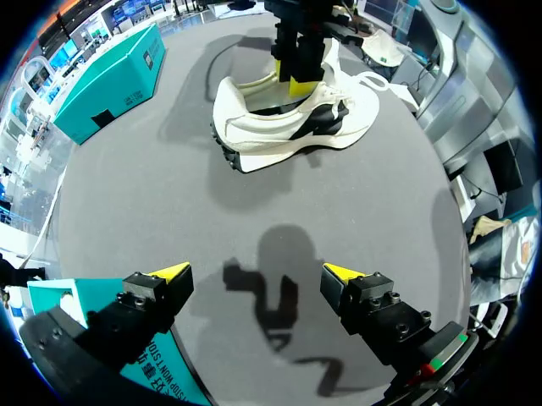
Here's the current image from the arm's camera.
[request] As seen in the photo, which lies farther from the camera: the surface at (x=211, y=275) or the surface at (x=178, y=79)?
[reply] The surface at (x=178, y=79).
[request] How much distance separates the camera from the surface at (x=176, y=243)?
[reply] About 0.222 metres.
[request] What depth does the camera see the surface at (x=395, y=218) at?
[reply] About 0.229 metres.
